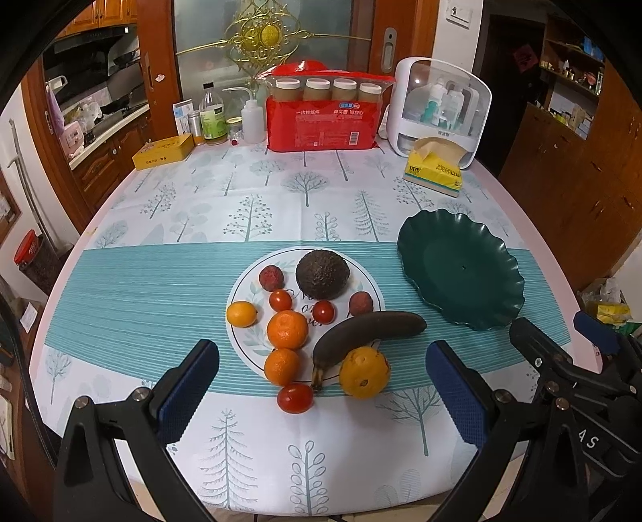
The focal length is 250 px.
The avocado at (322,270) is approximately six centimetres in width.
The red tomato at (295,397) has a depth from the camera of twenty-one centimetres.
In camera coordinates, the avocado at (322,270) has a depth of twenty-eight centimetres.
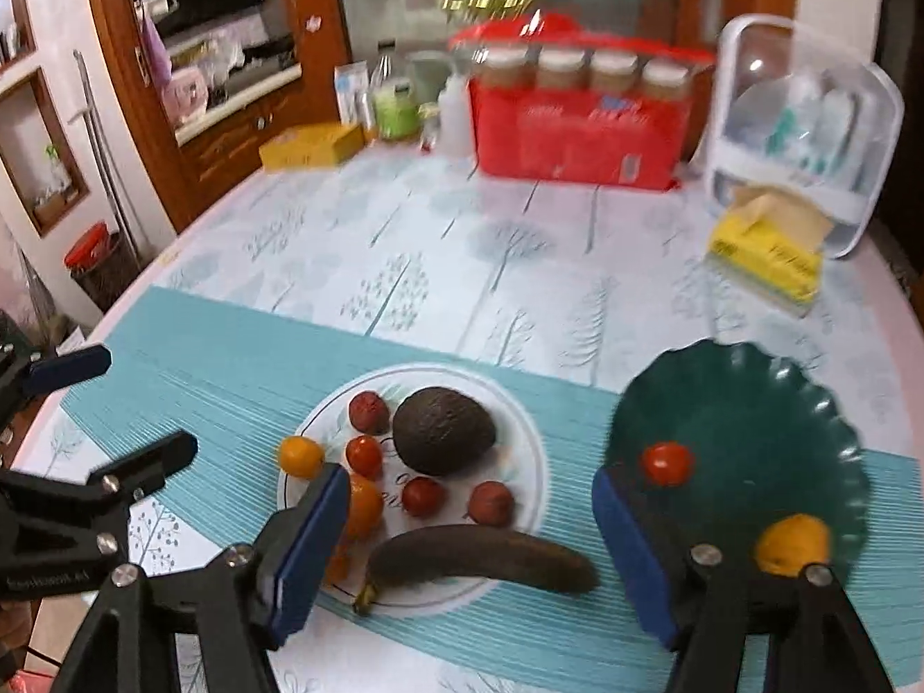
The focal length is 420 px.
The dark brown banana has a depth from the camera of twenty-three centimetres.
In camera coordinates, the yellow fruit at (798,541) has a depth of eighteen centimetres.
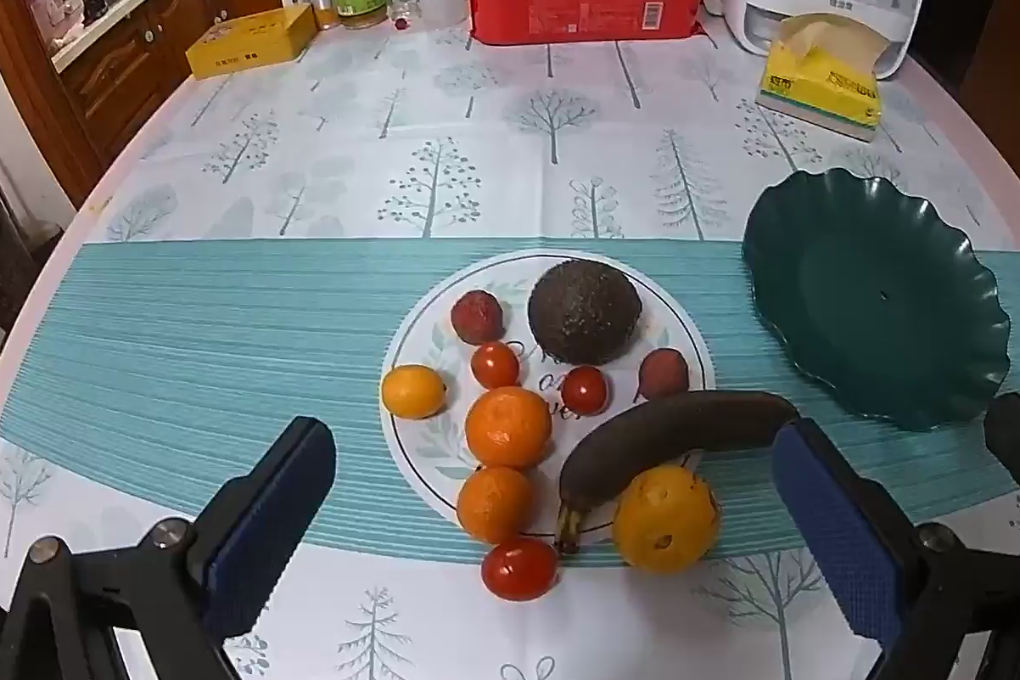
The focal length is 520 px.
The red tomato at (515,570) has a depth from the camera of twenty-one centimetres.
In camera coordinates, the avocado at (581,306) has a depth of twenty-eight centimetres.
